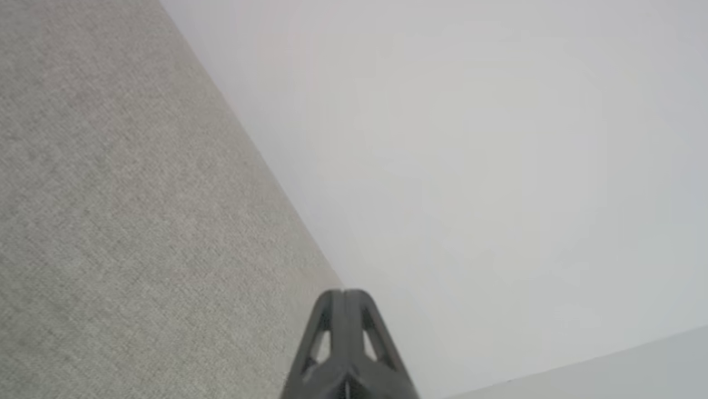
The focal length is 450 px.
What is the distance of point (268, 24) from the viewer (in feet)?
1.754

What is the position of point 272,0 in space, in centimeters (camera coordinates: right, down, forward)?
(-9.4, -22.6, 52.1)

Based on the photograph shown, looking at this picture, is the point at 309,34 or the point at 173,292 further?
the point at 309,34

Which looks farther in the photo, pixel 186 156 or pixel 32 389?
pixel 186 156

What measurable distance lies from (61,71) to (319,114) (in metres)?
0.382

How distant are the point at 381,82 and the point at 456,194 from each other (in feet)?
0.618

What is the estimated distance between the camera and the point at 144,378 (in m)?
0.188

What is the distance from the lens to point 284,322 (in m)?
0.314

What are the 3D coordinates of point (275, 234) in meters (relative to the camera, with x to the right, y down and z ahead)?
(-0.066, 0.028, 0.368)

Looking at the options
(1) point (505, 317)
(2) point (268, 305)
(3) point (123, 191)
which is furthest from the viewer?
(1) point (505, 317)

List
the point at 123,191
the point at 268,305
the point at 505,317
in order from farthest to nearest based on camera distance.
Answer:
1. the point at 505,317
2. the point at 268,305
3. the point at 123,191

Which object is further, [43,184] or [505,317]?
[505,317]

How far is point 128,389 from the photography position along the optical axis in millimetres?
178

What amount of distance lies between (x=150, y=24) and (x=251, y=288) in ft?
0.701

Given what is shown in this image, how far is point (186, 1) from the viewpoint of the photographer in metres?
0.520

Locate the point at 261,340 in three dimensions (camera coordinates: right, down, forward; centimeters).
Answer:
(-5.9, 8.9, 27.8)

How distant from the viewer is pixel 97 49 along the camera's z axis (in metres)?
0.262

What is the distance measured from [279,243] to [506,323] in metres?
0.532

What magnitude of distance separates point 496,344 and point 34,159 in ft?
2.516

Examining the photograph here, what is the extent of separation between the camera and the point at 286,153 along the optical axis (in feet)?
2.029

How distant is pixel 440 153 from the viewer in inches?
23.65

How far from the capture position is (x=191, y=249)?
0.253 metres

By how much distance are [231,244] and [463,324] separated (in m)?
0.579
